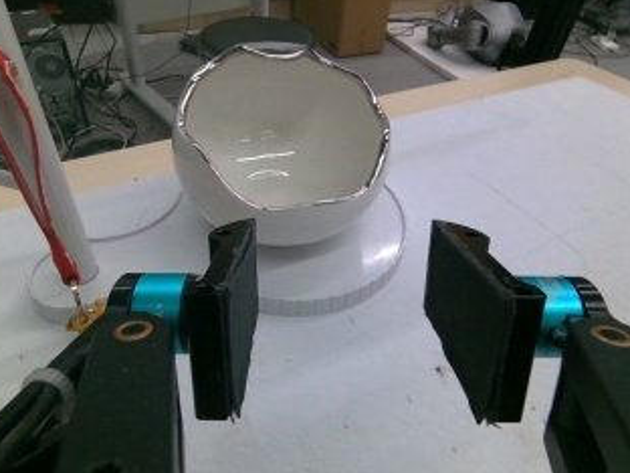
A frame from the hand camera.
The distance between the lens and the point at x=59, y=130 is 147.1 cm.
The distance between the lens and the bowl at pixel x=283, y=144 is 32.1 cm.
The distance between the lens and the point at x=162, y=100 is 168.0 cm.
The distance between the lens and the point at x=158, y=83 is 185.2 cm.
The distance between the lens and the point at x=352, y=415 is 22.6 cm.
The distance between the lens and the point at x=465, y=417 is 23.2 cm.
